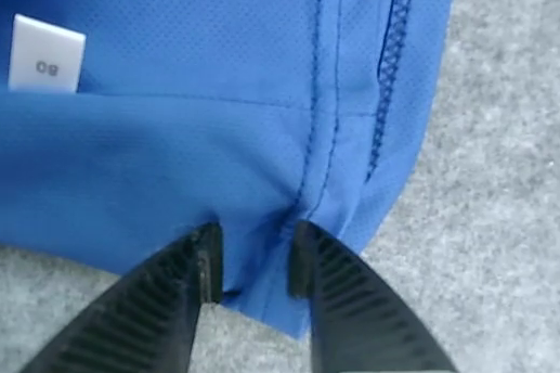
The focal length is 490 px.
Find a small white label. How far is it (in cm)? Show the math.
Position in the image: (47, 54)
Opposite edges: (11, 52), (82, 59)
Span in pixels = √((82 - 11)² + (59 - 52)²) = 71 px
Real span ≈ 1.6 cm
Depth = focal length × real span / span in pixels = 490 × 1.6 / 71 = 11.0 cm
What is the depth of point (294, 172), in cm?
11.7
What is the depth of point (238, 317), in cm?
13.0
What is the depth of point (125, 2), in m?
0.11
